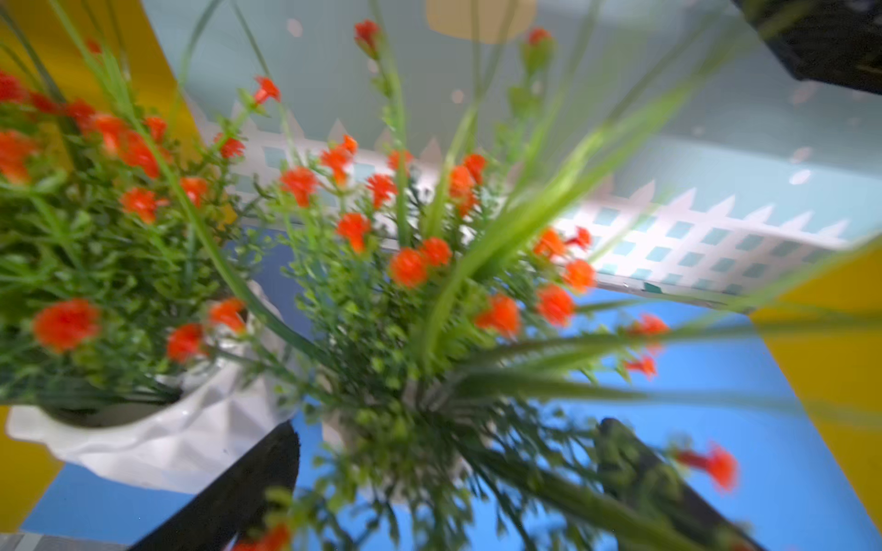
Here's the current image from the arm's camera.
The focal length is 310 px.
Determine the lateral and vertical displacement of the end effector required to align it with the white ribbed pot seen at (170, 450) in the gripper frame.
4.2 inches left, then 1.0 inches down

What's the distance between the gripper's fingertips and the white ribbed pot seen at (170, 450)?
4.4 inches

